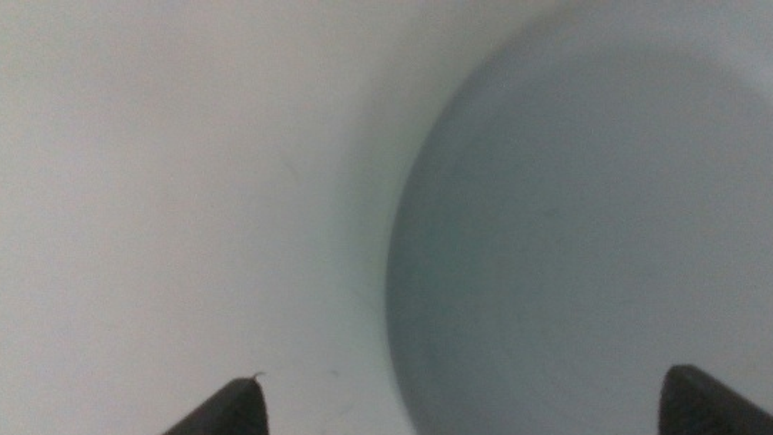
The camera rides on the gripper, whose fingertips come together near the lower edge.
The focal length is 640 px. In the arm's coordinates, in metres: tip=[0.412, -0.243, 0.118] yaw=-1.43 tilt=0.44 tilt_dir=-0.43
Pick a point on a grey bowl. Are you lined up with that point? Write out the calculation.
Grey bowl: pixel (626, 257)
Spot straight below the gripper: (388, 347)
Error right in the image ≈ 0.084 m
Error up in the image ≈ 0.025 m
Image right, in the arm's axes = (cos(yaw), sin(yaw)) = (cos(-1.43), sin(-1.43)) = (0.140, -0.990)
Image up, in the arm's axes = (-sin(yaw), cos(yaw)) = (0.990, 0.140)
Move = error right · image right + error up · image up = 0.084 · (0.140, -0.990) + 0.025 · (0.990, 0.140) = (0.037, -0.080) m
New position = tip + move = (0.412, -0.243) + (0.037, -0.080) = (0.449, -0.323) m
Distance to move = √(0.037² + (-0.080)²) = 0.088 m
Lined up (within 0.02 m)? 0.088 ≥ 0.02, so no
